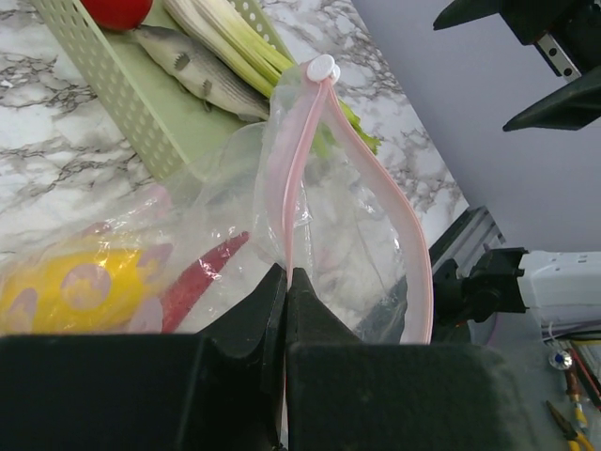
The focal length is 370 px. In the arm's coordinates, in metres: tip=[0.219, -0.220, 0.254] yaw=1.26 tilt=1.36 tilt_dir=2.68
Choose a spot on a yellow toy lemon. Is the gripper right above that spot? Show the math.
Yellow toy lemon: at (80, 291)
Where the gripper would land: (141, 344)
Error right in the image ≈ -0.061 m
Error up in the image ≈ 0.022 m
Image right, in the arm's axes = (cos(yaw), sin(yaw)) = (cos(1.26), sin(1.26)) = (0.306, 0.952)
Image up, in the arm's axes = (-sin(yaw), cos(yaw)) = (-0.952, 0.306)
Move = error right × image right + error up × image up = -0.061 × (0.306, 0.952) + 0.022 × (-0.952, 0.306) = (-0.040, -0.051) m
Goal = tip + move = (0.219, -0.220) + (-0.040, -0.051) = (0.179, -0.271) m
Distance to move = √((-0.040)² + (-0.051)²) = 0.065 m
Lined up (within 0.02 m)? 0.065 ≥ 0.02, so no
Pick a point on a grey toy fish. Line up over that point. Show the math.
Grey toy fish: at (184, 58)
Where the gripper would land: (141, 344)
Error right in the image ≈ -0.021 m (measured parallel to the ground, though from here the point appears right of the landing spot)
Error up in the image ≈ 0.293 m
Image right, in the arm's axes = (cos(yaw), sin(yaw)) = (cos(1.26), sin(1.26)) = (0.306, 0.952)
Image up, in the arm's axes = (-sin(yaw), cos(yaw)) = (-0.952, 0.306)
Move = error right × image right + error up × image up = -0.021 × (0.306, 0.952) + 0.293 × (-0.952, 0.306) = (-0.285, 0.070) m
Goal = tip + move = (0.219, -0.220) + (-0.285, 0.070) = (-0.066, -0.150) m
Distance to move = √((-0.285)² + 0.070²) = 0.293 m
Already lined up (within 0.02 m)? 0.293 ≥ 0.02, so no
